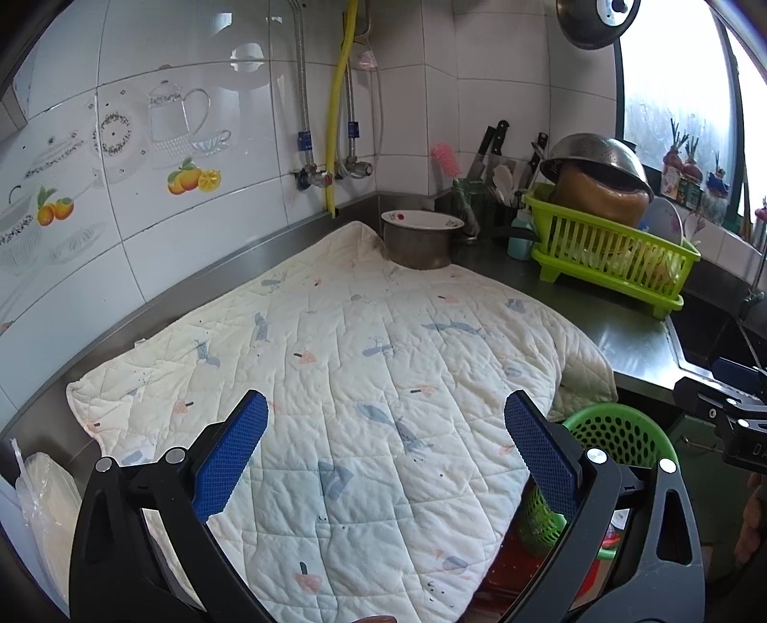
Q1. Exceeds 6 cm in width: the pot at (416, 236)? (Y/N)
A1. Y

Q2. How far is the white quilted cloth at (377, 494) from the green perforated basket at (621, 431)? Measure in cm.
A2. 44.7 cm

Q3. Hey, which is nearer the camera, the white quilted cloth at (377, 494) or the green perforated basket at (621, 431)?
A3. the white quilted cloth

